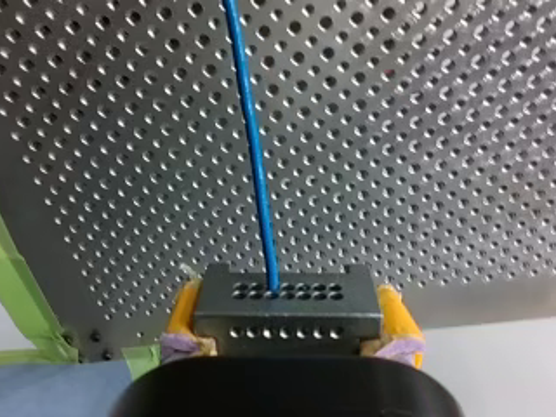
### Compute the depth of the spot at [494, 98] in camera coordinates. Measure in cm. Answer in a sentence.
The distance between the lens and the spot at [494, 98] is 37.3 centimetres.

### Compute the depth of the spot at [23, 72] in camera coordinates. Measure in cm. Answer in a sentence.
The distance between the lens and the spot at [23, 72] is 35.7 centimetres.

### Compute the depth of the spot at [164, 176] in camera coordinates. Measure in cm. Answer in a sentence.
The distance between the lens and the spot at [164, 176] is 40.8 centimetres.

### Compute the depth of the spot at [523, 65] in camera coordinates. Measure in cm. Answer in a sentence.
The distance between the lens and the spot at [523, 65] is 35.9 centimetres.

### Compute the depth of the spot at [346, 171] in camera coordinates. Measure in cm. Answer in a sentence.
The distance between the lens and the spot at [346, 171] is 40.8 centimetres.

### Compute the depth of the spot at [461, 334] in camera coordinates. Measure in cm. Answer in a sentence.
The distance between the lens and the spot at [461, 334] is 57.9 centimetres.

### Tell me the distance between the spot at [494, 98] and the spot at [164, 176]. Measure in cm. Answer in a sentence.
Taking depth into account, the spot at [494, 98] and the spot at [164, 176] are 25.0 centimetres apart.

